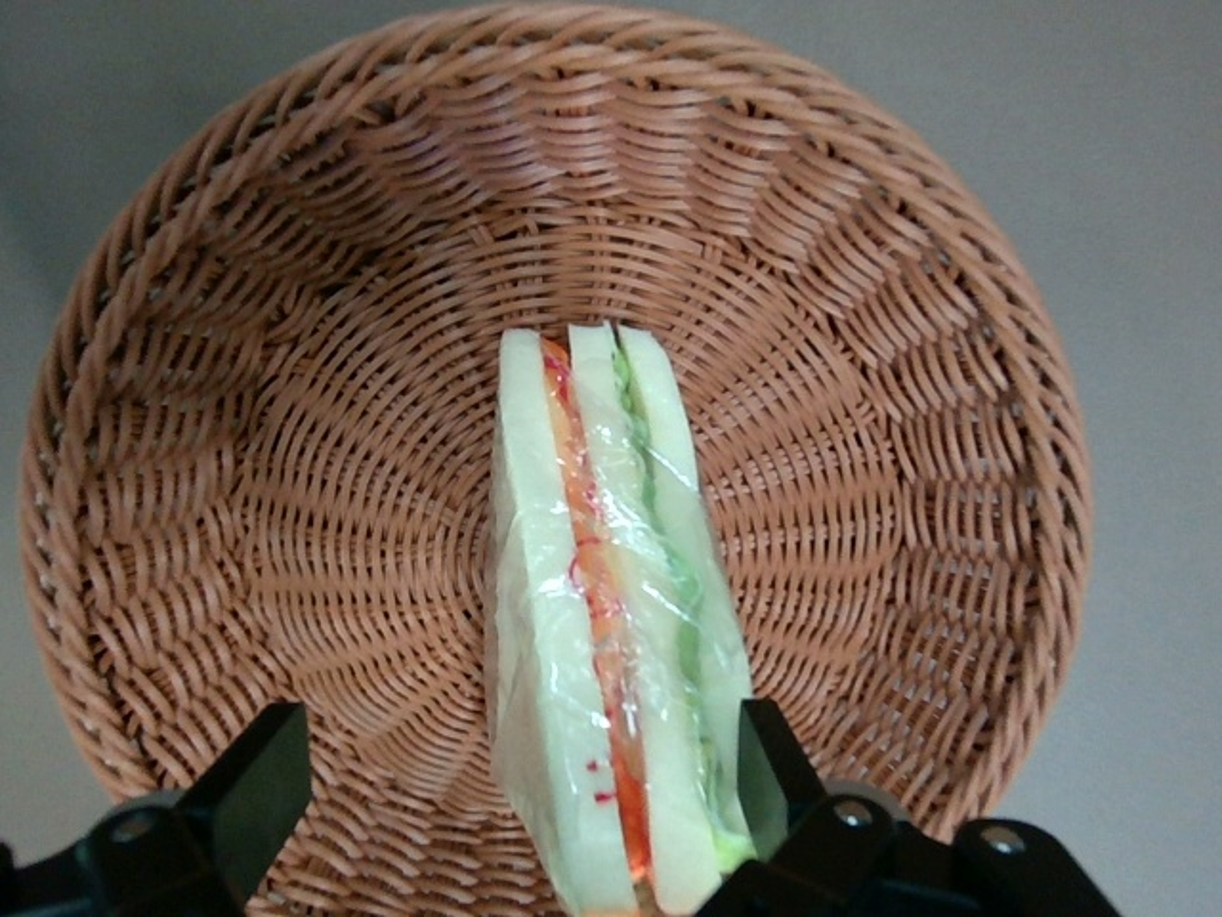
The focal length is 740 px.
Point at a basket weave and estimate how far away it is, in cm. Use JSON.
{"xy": [289, 480], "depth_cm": 23.6}
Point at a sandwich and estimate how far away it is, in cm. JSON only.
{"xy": [611, 633], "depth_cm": 16.1}
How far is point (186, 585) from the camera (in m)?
0.229
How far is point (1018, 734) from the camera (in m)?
0.216
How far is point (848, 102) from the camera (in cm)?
17.9
